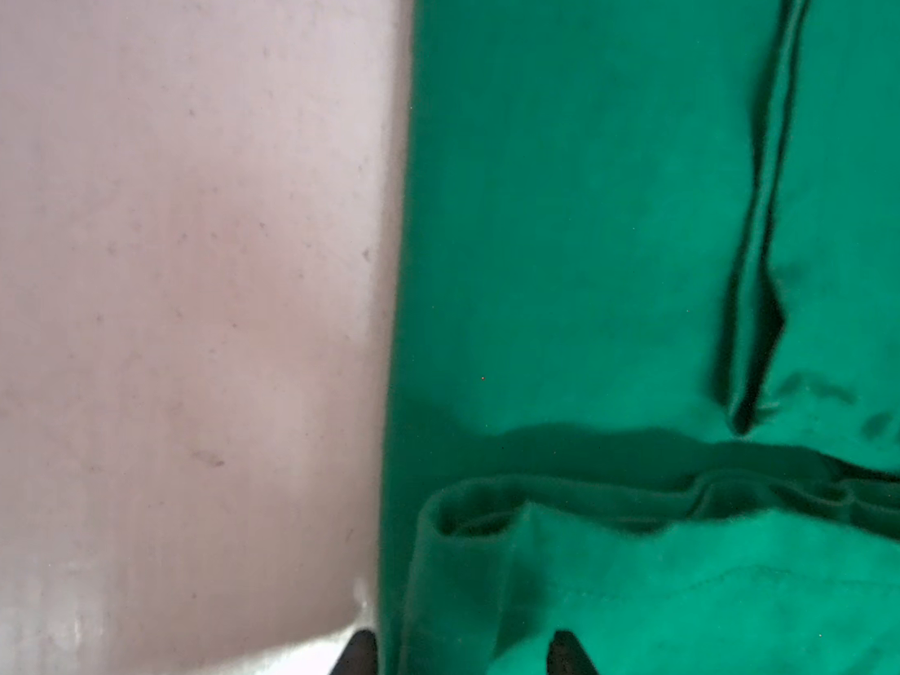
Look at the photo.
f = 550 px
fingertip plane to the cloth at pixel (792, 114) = 4.6 centimetres
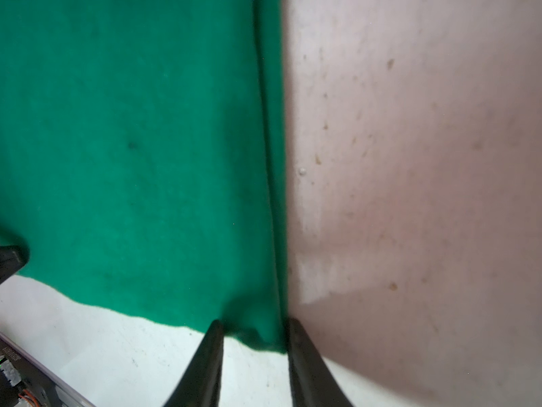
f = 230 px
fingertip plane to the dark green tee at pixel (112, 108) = 3.0 centimetres
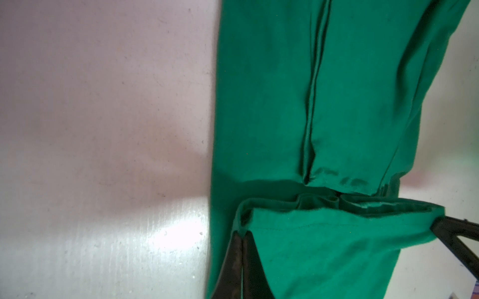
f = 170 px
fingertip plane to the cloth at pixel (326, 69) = 7.0 centimetres
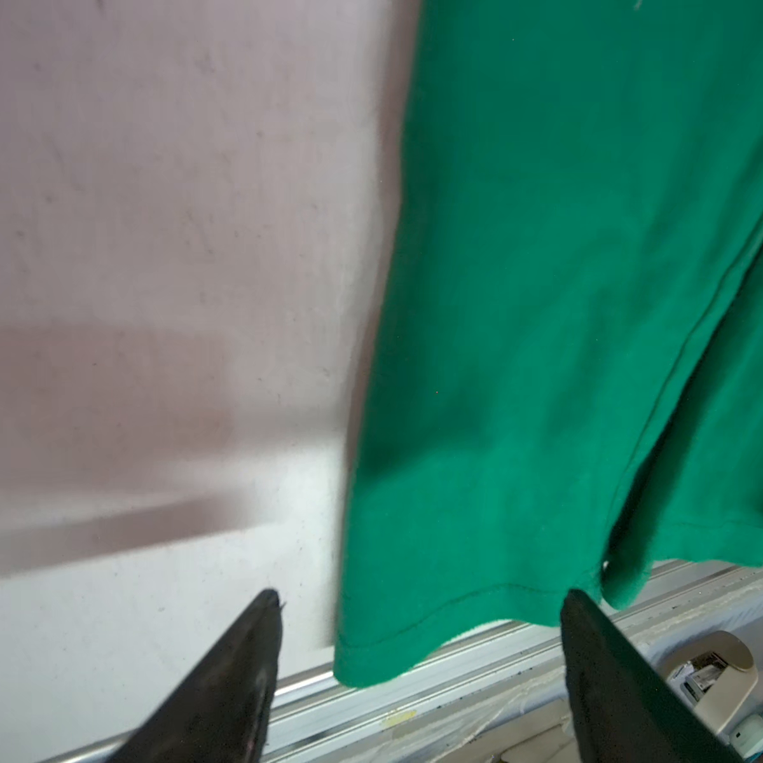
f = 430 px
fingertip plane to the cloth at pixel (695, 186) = 4.3 centimetres
